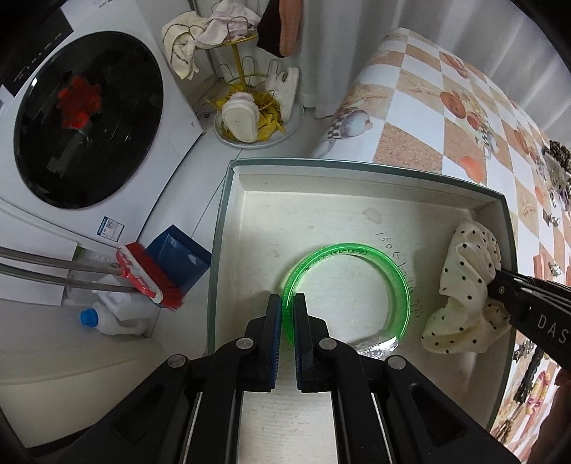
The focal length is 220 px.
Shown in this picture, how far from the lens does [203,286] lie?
69.9 centimetres

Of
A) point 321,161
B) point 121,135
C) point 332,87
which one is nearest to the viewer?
point 321,161

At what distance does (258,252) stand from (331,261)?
4.6 cm

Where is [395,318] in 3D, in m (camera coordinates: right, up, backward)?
(0.068, -0.047, -0.121)

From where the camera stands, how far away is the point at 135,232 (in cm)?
68.5

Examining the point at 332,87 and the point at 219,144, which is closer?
the point at 332,87

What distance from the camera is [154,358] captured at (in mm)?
596

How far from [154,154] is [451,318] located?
0.835 metres

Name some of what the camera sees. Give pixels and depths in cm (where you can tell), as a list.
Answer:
- shallow grey-green cardboard box (228, 221): 12.2 cm
- translucent green plastic bangle (357, 286)

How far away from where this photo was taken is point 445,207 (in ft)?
0.459

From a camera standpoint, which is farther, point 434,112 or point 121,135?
point 121,135

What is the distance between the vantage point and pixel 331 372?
2.72 inches

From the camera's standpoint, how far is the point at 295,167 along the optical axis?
0.121 m

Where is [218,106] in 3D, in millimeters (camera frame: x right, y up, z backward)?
(-307, 611, -808)

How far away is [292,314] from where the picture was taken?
0.384 ft

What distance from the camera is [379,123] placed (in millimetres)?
164

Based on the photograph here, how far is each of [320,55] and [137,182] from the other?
0.749 metres

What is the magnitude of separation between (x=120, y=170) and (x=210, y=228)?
1.246ft
